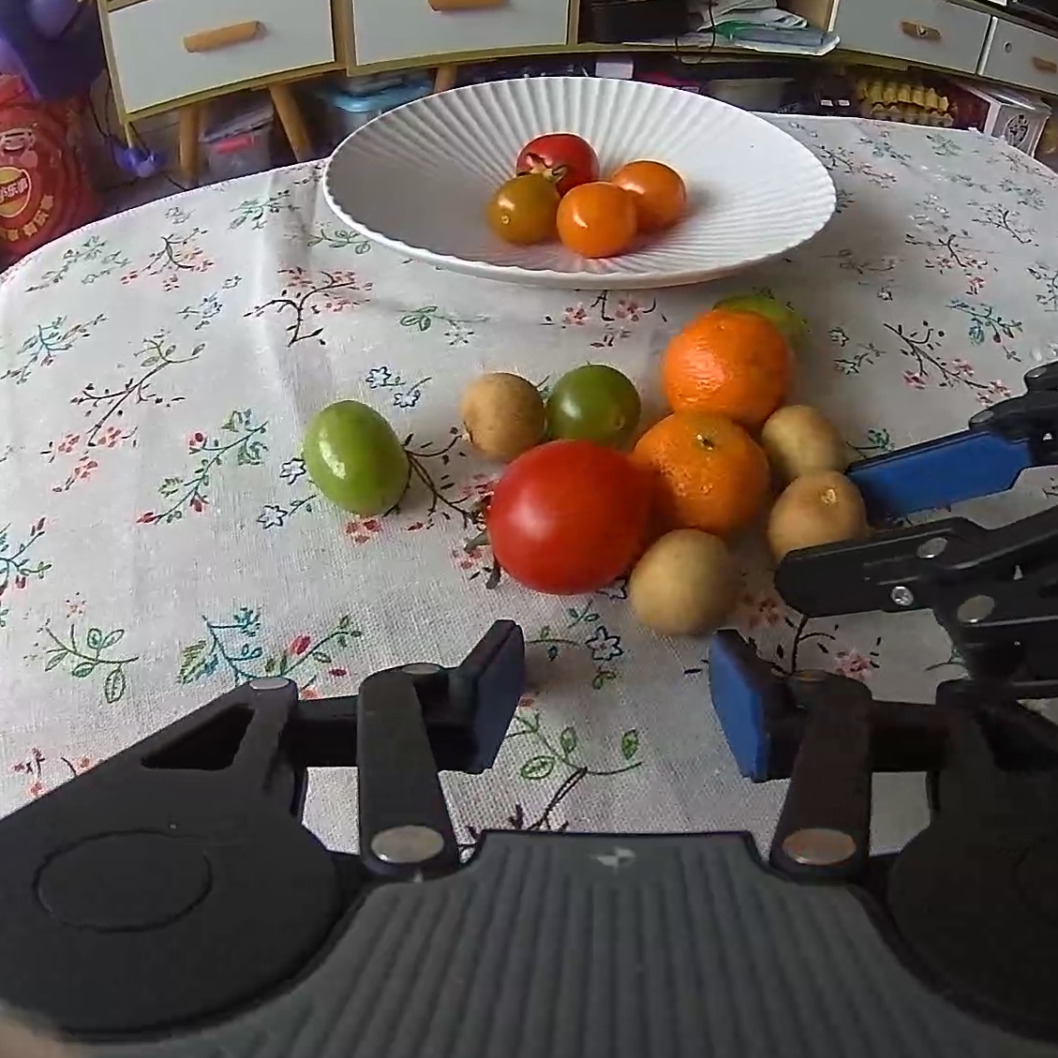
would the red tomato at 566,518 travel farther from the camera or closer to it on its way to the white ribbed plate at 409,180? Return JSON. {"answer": "farther"}
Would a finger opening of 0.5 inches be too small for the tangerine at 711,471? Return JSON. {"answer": true}
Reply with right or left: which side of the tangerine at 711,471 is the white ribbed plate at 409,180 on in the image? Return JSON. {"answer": "left"}
